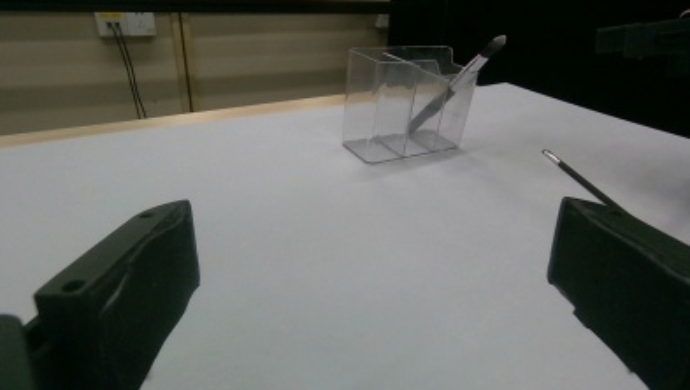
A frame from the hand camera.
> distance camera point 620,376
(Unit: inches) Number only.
7.8
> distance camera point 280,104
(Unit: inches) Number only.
22.8
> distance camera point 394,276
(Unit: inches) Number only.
9.7
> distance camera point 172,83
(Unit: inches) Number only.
55.8
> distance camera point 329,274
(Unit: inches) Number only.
9.6
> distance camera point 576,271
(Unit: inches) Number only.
3.3
